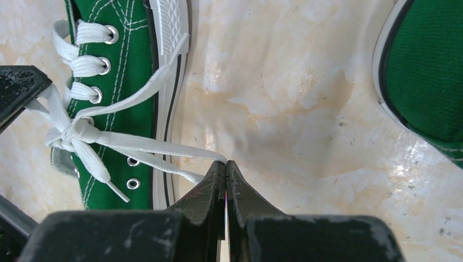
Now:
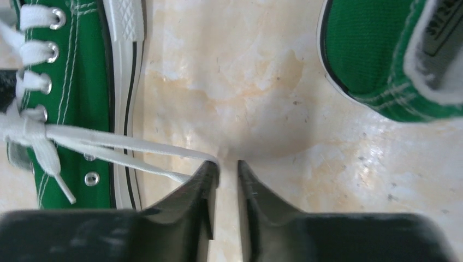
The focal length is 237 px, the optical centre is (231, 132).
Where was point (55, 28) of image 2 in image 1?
[109, 43]
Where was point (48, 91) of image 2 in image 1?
[97, 102]
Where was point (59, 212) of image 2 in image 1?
on the gripper
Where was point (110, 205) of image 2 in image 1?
[149, 209]
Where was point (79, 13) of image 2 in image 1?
[131, 29]
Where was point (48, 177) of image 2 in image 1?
[94, 182]
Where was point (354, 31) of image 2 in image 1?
[428, 72]
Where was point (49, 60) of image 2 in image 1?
[101, 73]
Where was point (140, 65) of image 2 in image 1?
[182, 76]
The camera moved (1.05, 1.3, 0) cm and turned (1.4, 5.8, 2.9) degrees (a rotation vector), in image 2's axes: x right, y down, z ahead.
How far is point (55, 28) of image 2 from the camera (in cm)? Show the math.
Same point in image 1: (109, 43)
Lens distortion: small
Corrected for the turn = (109, 43) rotated by (-1.4, -5.8, -2.9) degrees = (74, 52)
Shift in y = 52 - 28 = 24 px
Pixels from centre = 52 - 132 = -80 px
Depth = (focal length · move down - pixels from centre · move ahead) / shift = (237 · 1.3 - (-80) · 0) / 24 = (308.1 - 0) / 24 = 308.1 / 24 = 12.8 cm
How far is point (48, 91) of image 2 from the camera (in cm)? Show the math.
Same point in image 1: (97, 102)
Lens distortion: small
Corrected for the turn = (97, 102) rotated by (-1.4, -5.8, -2.9) degrees = (62, 114)
Shift in y = 114 - 91 = 23 px
Pixels from centre = 114 - 132 = -18 px
Depth = (focal length · move down - pixels from centre · move ahead) / shift = (237 · 1.3 - (-18) · 0) / 23 = (308.1 - 0) / 23 = 308.1 / 23 = 13.4 cm
